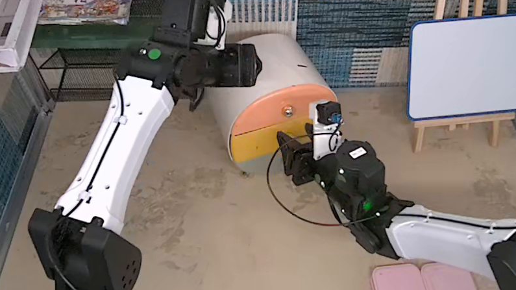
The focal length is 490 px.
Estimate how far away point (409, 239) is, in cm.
64.8
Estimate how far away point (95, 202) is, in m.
0.523
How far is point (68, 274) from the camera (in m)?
0.561
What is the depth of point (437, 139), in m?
1.131
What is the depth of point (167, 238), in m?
0.987
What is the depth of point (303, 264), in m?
0.946
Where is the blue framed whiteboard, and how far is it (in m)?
(491, 62), 1.024 m
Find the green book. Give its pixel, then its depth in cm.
(155, 34), 64.9 cm
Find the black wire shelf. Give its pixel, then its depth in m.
(60, 73), 1.168 m
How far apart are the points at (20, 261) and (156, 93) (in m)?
0.597
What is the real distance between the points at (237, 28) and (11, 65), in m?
0.525
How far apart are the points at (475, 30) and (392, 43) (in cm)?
20.9
